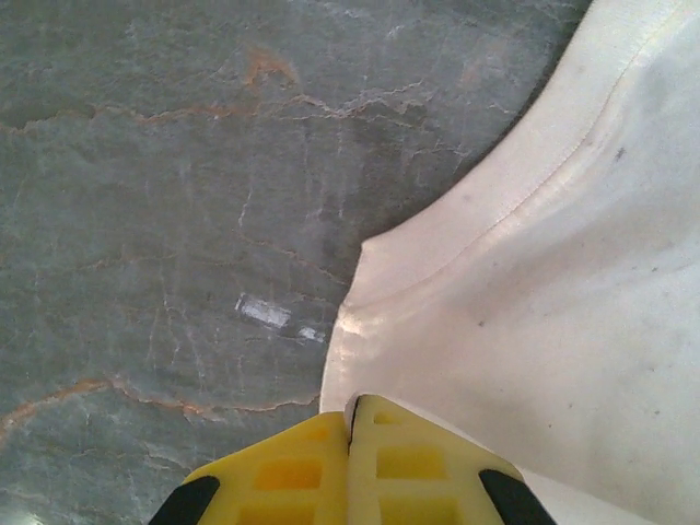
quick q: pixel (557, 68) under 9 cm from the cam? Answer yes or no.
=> No
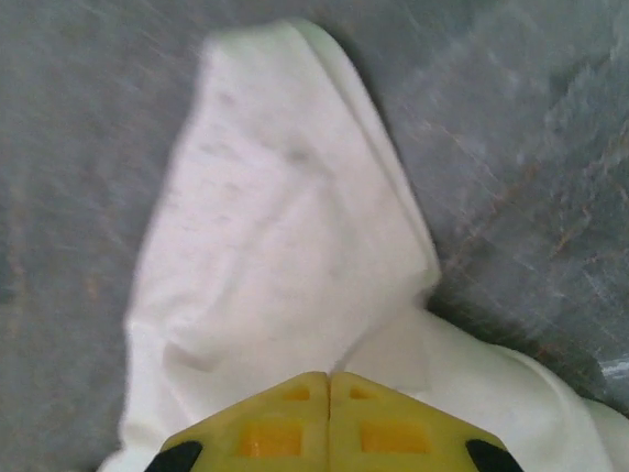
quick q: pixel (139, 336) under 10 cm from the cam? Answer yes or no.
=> No
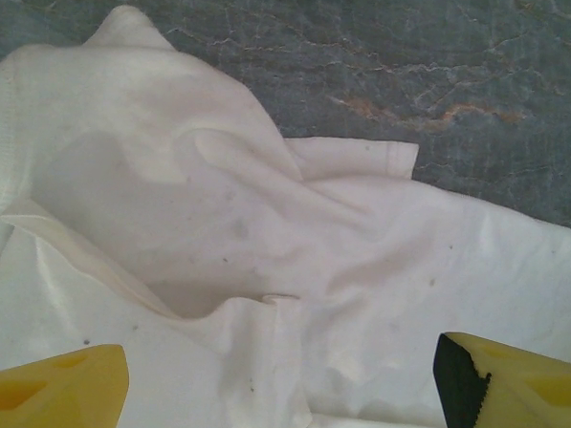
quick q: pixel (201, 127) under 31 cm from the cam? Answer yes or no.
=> Yes
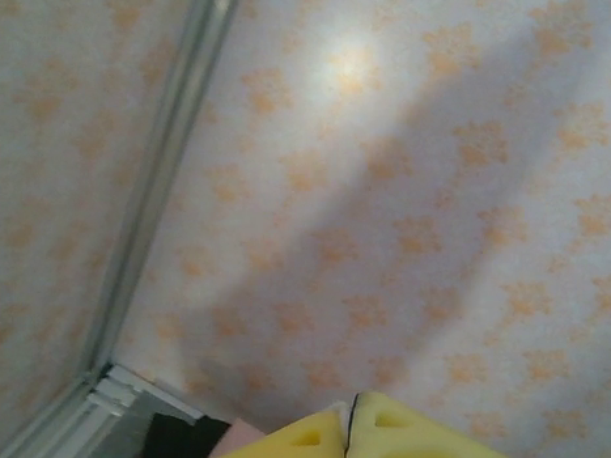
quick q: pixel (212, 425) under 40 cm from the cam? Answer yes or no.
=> No
